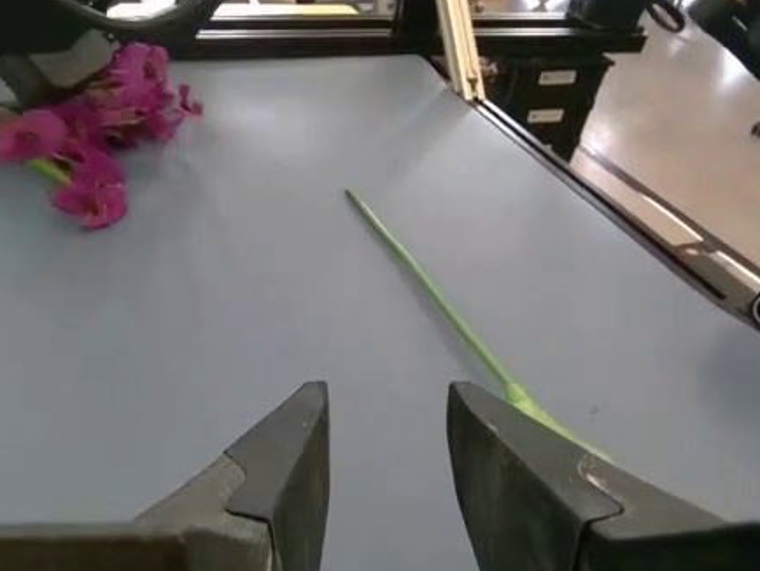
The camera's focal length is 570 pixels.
the green stem @ (398, 251) left/right of gripper = Right.
the green stem @ (398, 251) range from camera = 11.7 inches.
